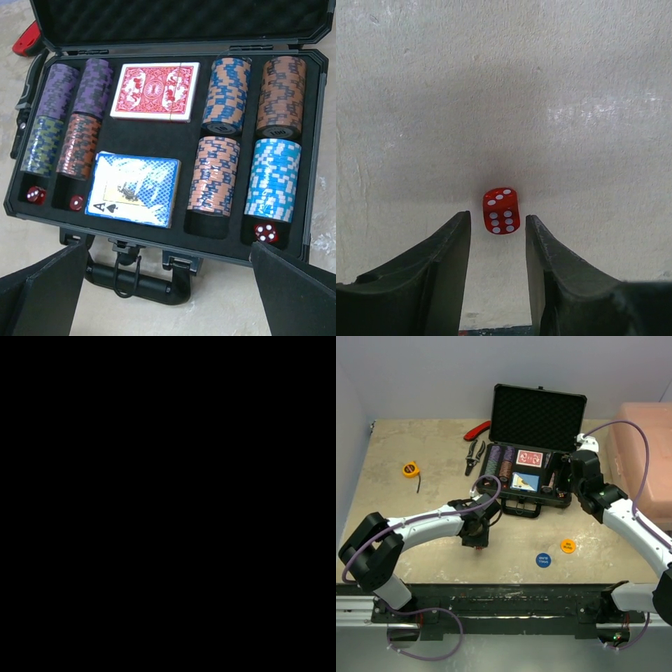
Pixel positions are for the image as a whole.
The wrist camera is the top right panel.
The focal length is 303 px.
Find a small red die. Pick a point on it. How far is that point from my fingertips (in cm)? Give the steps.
Where the fingertips would meet: pixel (497, 219), depth ≈ 14.8 cm
Small red die: pixel (500, 210), depth ≈ 15.2 cm
Ahead = object depth − fingertip depth = 15.2 − 14.8 = 0.4 cm
Right of the fingertips ≈ 0.1 cm
Down from the fingertips ≈ -0.4 cm
Distance = √(ahead² + right² + down²) = √(0.4² + 0.1² + (-0.4)²) = 0.6 cm
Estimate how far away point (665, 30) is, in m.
0.12
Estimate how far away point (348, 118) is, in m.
0.14
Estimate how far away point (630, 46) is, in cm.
12.4
